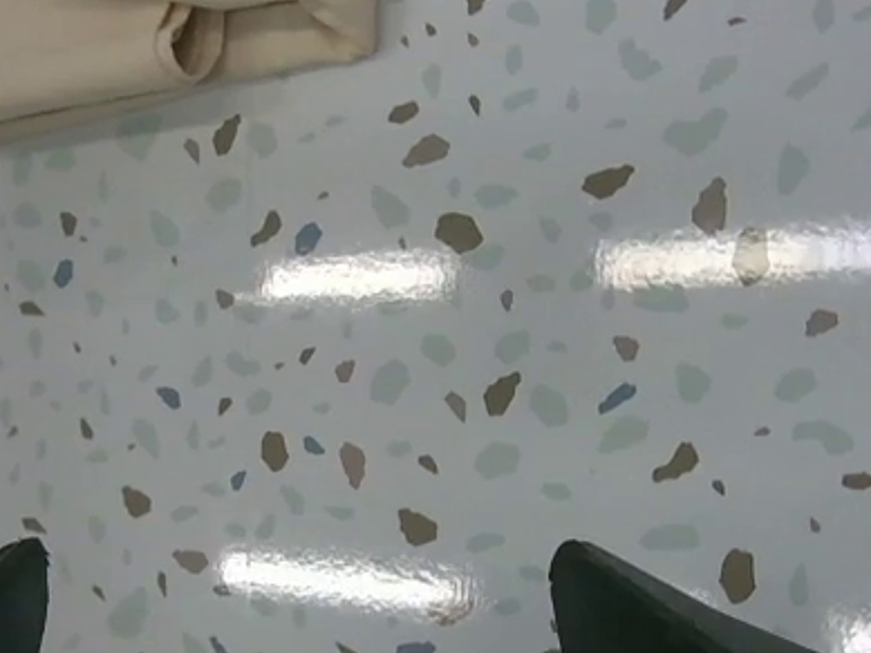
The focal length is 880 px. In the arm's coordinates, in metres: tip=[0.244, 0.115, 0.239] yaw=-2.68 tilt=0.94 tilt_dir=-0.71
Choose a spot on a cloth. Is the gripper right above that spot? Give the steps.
Cloth: pixel (77, 10)
Where the gripper would land: (576, 477)
Offset right in the image ≈ -0.211 m
Offset up in the image ≈ 0.209 m
Image right, in the arm's axes = (cos(yaw), sin(yaw)) = (cos(-2.68), sin(-2.68)) = (-0.895, -0.445)
Image up, in the arm's axes = (-sin(yaw), cos(yaw)) = (0.445, -0.895)
Move = offset right · image right + offset up · image up = -0.211 · (-0.895, -0.445) + 0.209 · (0.445, -0.895) = (0.282, -0.093) m
Goal = tip + move = (0.244, 0.115) + (0.282, -0.093) = (0.526, 0.022) m
Length of the move = √(0.282² + (-0.093)²) = 0.297 m
Lined up (within 0.02 m)? 0.297 ≥ 0.02, so no
